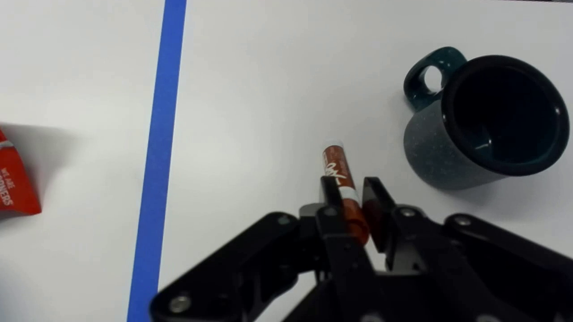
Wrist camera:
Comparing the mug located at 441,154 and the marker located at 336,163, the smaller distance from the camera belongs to the marker.
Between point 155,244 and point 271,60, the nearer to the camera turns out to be point 155,244.
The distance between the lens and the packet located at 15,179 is twenty-nine centimetres.
